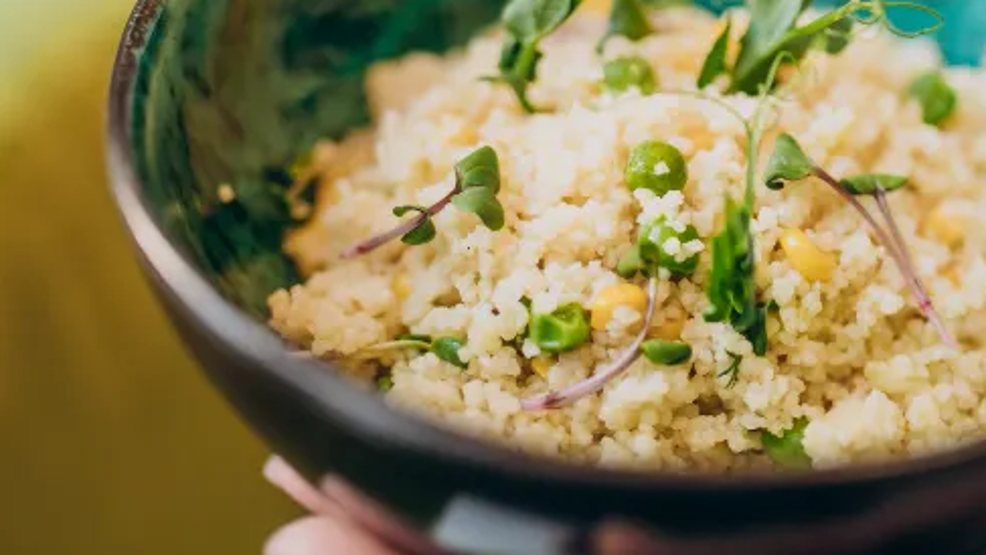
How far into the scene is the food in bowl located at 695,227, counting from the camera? Approximately 25.9cm.
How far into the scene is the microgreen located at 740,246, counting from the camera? Approximately 25.3cm.
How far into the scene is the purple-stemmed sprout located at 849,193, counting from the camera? Approximately 26.9cm.
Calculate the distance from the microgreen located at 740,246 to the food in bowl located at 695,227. Approximately 0.9cm.
